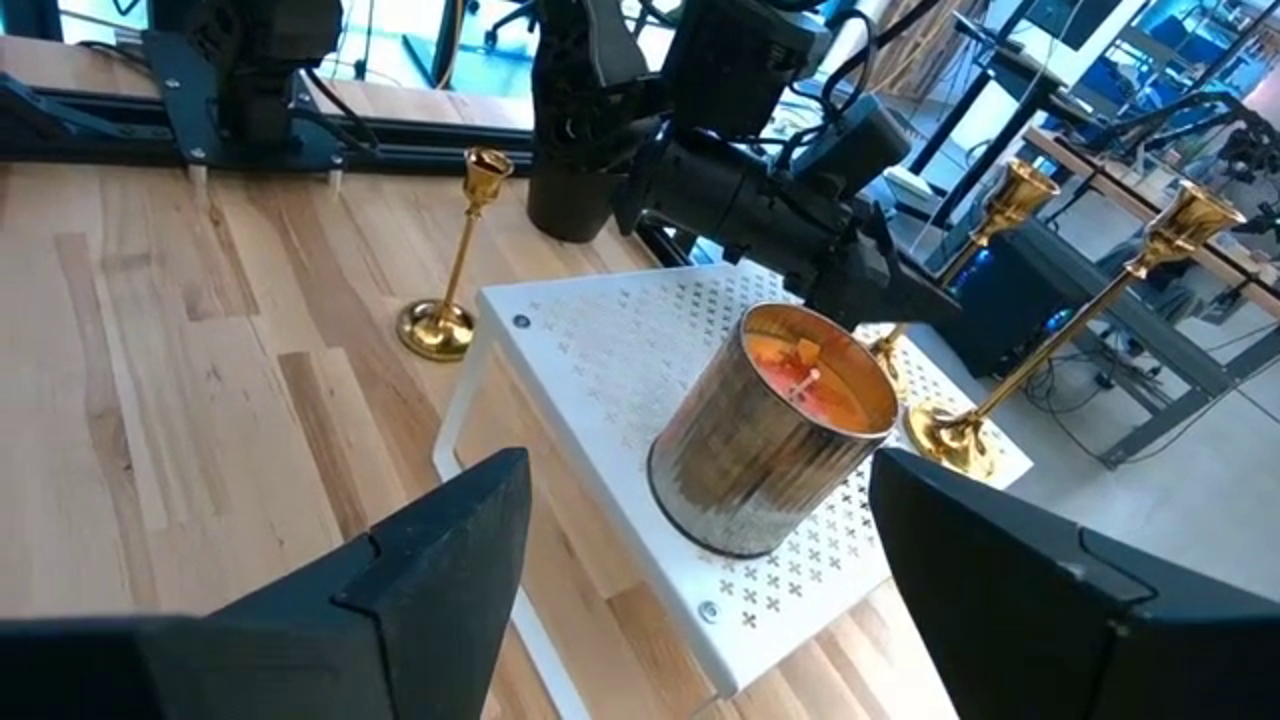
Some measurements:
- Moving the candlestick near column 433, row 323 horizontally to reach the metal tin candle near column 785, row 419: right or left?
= right
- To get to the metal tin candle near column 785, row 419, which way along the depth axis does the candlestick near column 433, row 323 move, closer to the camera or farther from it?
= closer
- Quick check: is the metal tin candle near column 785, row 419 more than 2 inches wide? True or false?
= True
